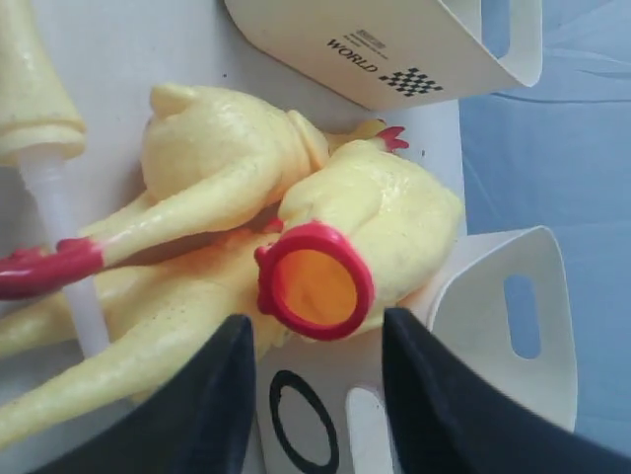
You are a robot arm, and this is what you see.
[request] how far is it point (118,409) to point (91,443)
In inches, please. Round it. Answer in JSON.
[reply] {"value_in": 9}
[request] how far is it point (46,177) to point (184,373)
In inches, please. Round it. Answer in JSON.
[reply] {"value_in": 6}
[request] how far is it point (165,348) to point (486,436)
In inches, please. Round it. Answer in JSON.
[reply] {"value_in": 6}
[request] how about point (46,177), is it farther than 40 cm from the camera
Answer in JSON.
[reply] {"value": false}
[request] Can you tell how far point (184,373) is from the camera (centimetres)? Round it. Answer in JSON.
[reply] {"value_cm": 9}
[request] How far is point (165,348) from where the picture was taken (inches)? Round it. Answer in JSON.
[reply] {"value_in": 8}
